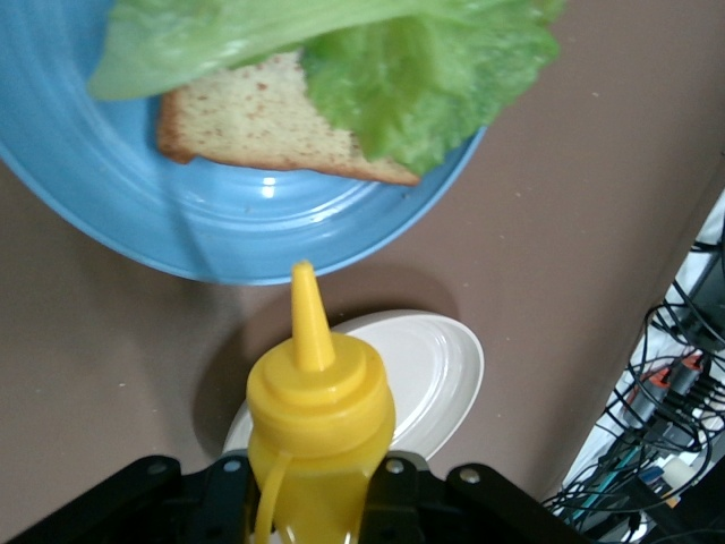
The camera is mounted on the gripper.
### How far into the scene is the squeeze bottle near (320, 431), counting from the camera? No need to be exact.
It's roughly 10 centimeters from the lens.

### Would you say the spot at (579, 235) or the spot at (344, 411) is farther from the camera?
The spot at (579, 235) is more distant.

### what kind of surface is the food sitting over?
a plain brownish tabletop

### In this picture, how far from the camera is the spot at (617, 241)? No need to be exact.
Maybe 38 centimeters.

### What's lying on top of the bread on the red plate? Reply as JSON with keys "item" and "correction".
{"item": "lettuce", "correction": "the plate is blue, not red"}

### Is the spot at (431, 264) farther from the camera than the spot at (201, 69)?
Yep

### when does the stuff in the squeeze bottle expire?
Can't tell from the photo

